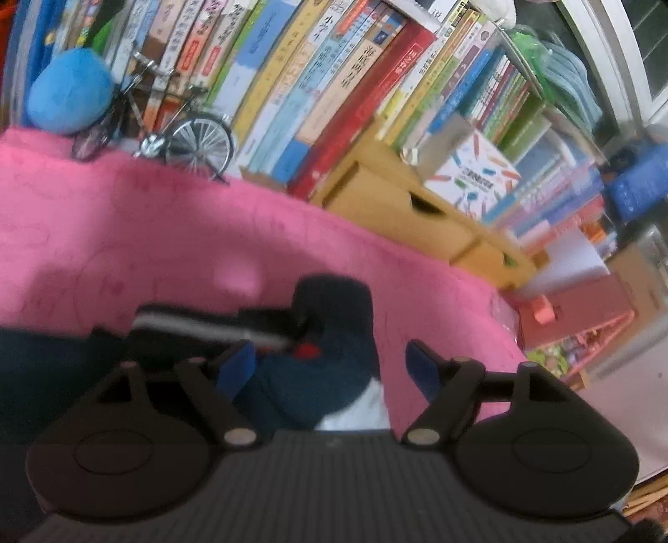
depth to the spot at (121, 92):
183 millimeters.
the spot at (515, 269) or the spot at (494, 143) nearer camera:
The spot at (494, 143).
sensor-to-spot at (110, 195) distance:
194 millimeters.
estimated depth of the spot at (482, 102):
321 millimeters.
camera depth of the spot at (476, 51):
261 millimeters.
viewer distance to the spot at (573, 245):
483 millimeters.
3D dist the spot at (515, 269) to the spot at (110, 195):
595 millimeters.
